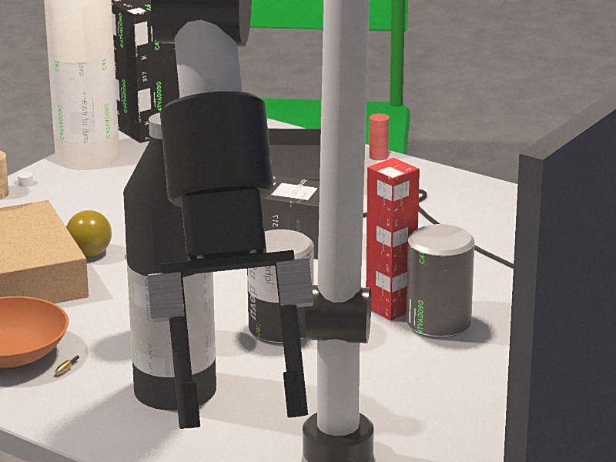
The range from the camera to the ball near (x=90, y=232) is 2.17 meters.
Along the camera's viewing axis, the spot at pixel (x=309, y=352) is 1.99 meters out.
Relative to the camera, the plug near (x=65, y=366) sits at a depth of 1.95 meters.
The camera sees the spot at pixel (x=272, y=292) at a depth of 1.97 meters.
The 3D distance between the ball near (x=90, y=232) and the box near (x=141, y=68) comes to 0.38 meters.
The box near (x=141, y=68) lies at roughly 2.48 meters from the camera.
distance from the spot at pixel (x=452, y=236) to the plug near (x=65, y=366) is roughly 0.45 meters
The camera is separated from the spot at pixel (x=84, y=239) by 2.17 meters.
